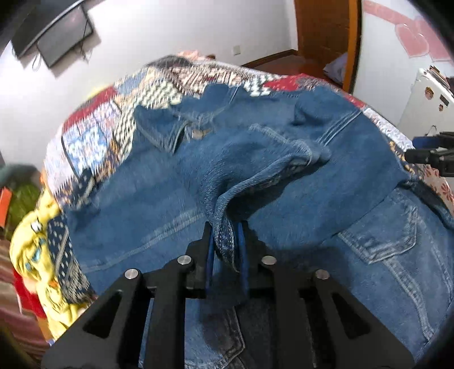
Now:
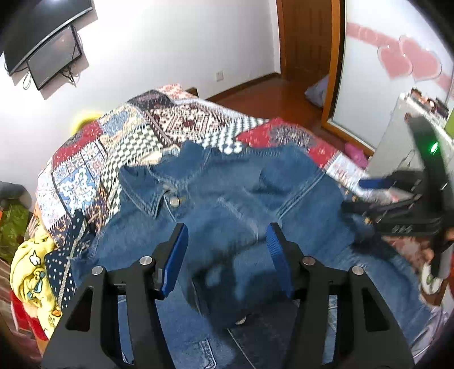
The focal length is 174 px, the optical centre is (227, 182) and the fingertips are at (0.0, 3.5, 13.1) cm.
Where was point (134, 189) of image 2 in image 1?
[150, 122]
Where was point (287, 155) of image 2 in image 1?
[321, 92]
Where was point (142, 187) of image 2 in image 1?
[159, 122]
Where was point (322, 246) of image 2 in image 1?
[375, 179]
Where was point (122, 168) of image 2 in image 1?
[138, 106]
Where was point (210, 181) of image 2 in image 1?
[239, 115]
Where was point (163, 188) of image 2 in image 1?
[184, 120]
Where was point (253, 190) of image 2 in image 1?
[288, 123]
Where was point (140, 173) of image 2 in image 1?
[157, 112]
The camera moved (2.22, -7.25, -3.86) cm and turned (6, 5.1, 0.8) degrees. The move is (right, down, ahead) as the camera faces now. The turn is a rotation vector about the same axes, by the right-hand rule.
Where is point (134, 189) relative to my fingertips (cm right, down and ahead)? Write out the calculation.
In image 1: (150, 122)
Lens distortion: too large to triangulate
Depth by eye ≈ 26.6 cm
Right of the camera ≈ -15.7 cm
Down from the camera ≈ 1.1 cm
From the fingertips = (right, down, depth) - fingertips = (-15.7, 1.1, 26.6) - (0.0, 3.5, 13.1) = (-15.7, -2.4, 13.5) cm
Between the fingers? no
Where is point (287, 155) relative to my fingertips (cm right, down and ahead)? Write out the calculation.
In image 1: (321, 92)
Lens distortion: too large to triangulate
Depth by eye ≈ 28.5 cm
Right of the camera ≈ 10.4 cm
Down from the camera ≈ -4.7 cm
From the fingertips = (right, down, depth) - fingertips = (10.4, -4.7, 28.5) - (0.0, 3.5, 13.1) = (10.4, -8.2, 15.4) cm
Between the fingers? no
